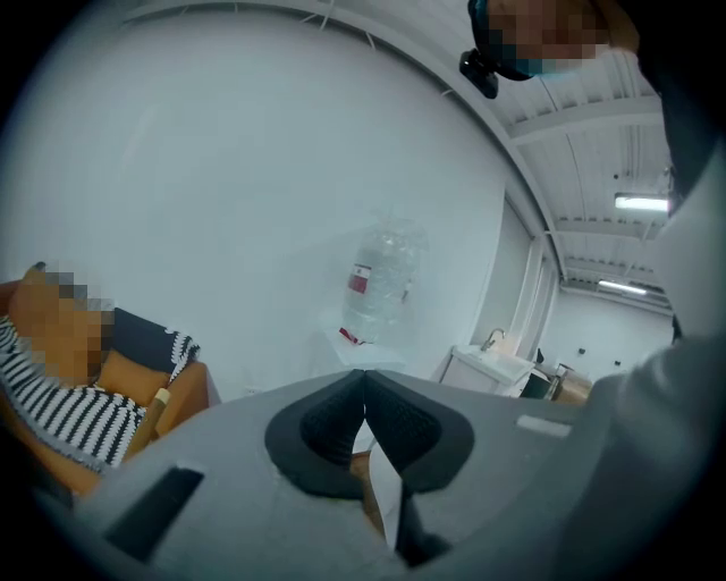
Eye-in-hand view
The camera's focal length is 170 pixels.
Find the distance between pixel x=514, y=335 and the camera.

roughly 210.9 cm

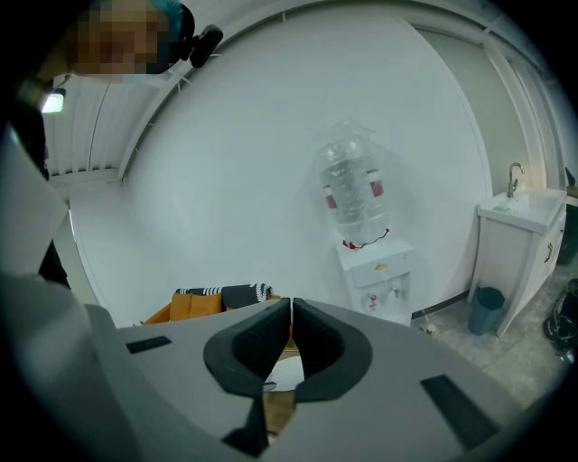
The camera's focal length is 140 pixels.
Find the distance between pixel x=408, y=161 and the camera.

roughly 55.2 cm

